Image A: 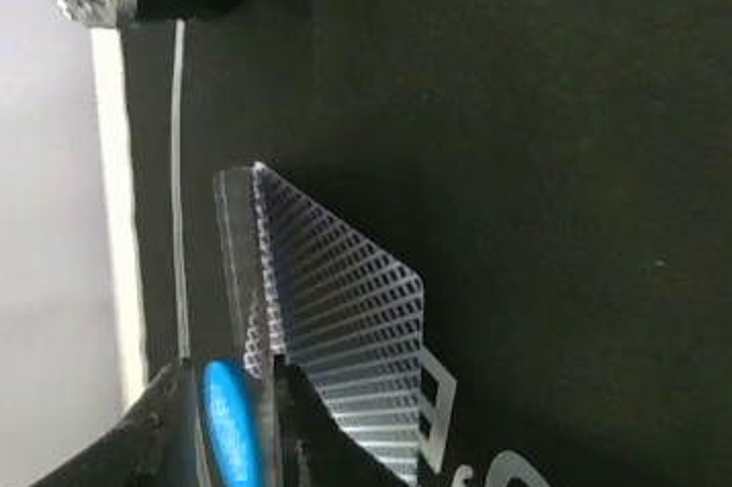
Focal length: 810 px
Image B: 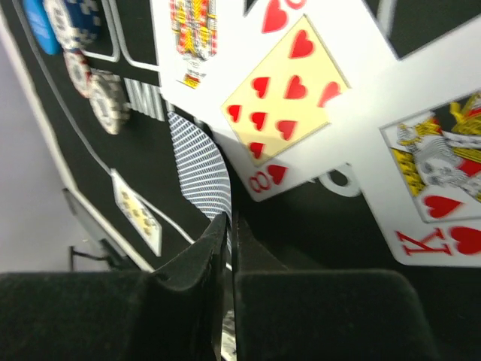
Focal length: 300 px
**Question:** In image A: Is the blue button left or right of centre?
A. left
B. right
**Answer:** A

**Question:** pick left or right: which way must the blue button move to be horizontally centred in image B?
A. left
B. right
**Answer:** B

